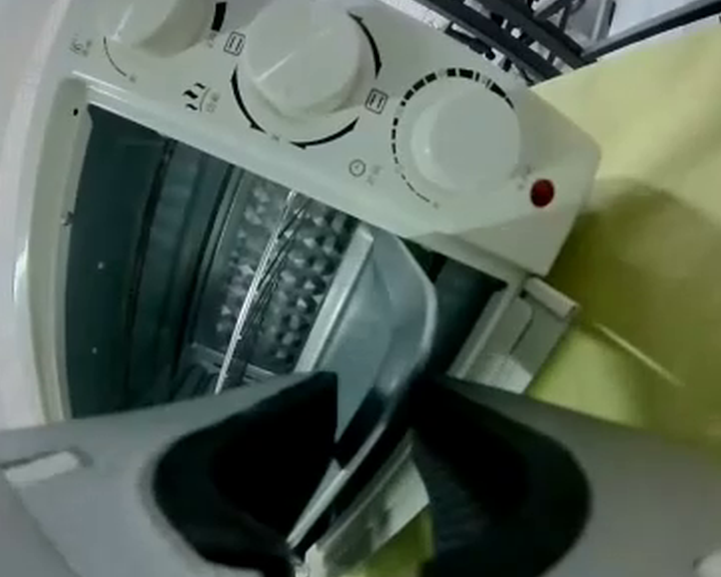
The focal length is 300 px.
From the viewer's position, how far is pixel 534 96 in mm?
95

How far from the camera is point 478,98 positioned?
0.082 m

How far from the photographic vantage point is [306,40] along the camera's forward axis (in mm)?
71

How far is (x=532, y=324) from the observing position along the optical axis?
12.4cm

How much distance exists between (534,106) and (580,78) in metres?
0.133

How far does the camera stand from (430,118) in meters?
0.088

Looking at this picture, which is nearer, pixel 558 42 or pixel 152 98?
pixel 152 98

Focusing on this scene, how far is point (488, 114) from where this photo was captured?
84 millimetres

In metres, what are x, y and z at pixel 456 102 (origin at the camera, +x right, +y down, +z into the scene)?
(0.031, -0.059, 0.082)

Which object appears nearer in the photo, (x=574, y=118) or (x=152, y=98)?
(x=152, y=98)

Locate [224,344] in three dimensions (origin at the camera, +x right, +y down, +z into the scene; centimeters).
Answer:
(-19.7, 8.5, 42.9)

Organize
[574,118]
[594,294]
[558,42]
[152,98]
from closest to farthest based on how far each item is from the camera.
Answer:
[152,98] < [594,294] < [574,118] < [558,42]

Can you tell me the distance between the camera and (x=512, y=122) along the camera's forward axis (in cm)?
8.6

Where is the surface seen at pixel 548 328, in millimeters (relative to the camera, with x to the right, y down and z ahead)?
(78, 19, 115)

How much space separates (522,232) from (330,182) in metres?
0.085

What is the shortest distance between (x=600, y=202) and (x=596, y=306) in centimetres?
5.7

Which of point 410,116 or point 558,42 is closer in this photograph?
point 410,116

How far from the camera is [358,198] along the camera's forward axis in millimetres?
110

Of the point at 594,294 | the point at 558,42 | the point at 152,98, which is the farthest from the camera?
the point at 558,42

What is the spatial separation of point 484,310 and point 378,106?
10.9 cm

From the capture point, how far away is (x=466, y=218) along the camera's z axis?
11.5 cm

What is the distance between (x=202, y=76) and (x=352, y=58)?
5.7cm

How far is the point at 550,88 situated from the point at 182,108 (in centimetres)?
26.3
